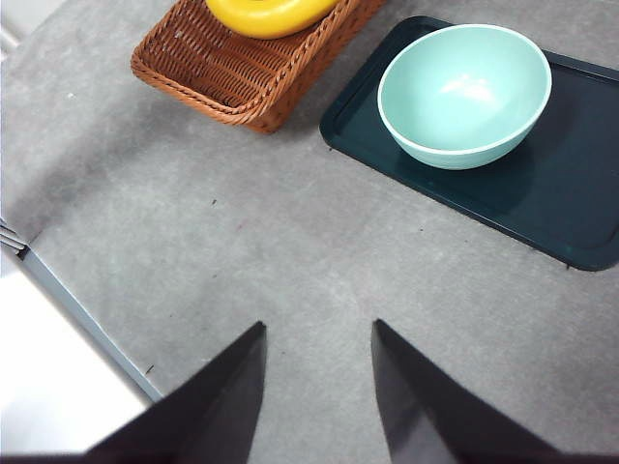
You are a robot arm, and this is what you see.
From the image, the width of the teal bowl at (465,92) is estimated at 0.121 m.
The camera sees the dark tray at (548,193) at a depth of 0.324 m.
